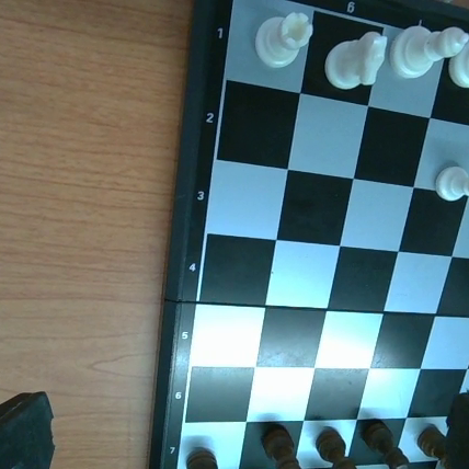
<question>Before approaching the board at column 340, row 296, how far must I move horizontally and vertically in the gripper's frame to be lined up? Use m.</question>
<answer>The alignment correction needed for the board at column 340, row 296 in the tool frame is 0.044 m right and 0.031 m down.</answer>
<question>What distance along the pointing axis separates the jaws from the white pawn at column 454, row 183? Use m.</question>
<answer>Approx. 0.123 m.</answer>
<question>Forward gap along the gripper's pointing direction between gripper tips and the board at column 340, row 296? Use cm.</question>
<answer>11.3 cm along the approach axis.</answer>
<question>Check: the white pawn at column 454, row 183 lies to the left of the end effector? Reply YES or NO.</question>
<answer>NO</answer>
